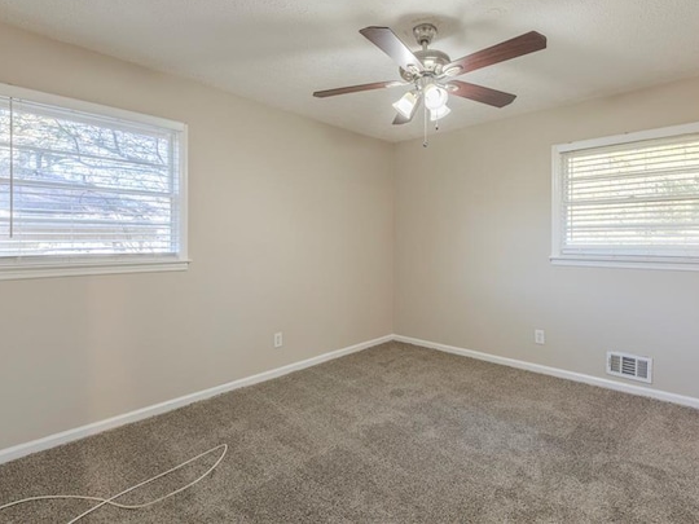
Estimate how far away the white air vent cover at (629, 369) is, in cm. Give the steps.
Endpoints: (606, 363), (652, 371)
Real size ≈ 36.1 cm
Apparent size = √((652 - 606)² + (371 - 363)²) = 47 px
Focal length ≈ 390 px
Depth = focal length · real size / apparent size = 390 · 36.1 / 47 = 299.6 cm
